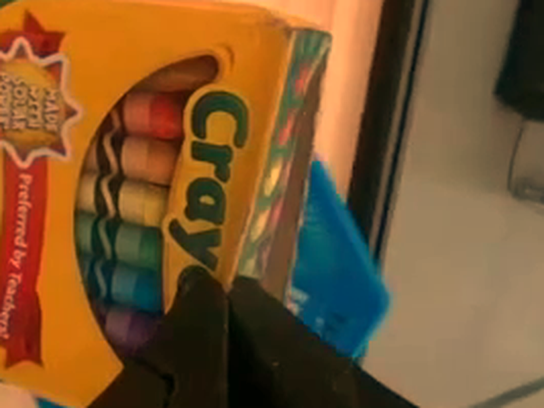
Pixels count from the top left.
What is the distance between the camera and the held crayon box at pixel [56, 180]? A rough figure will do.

About 11 cm

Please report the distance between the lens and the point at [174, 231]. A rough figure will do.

About 10 cm

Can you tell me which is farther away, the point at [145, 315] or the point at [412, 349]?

The point at [412, 349]

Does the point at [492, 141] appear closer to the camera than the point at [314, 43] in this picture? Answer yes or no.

No

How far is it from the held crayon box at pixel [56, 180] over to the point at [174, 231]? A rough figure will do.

About 2 cm

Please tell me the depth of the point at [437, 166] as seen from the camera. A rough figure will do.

About 214 cm

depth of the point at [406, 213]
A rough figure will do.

About 208 cm

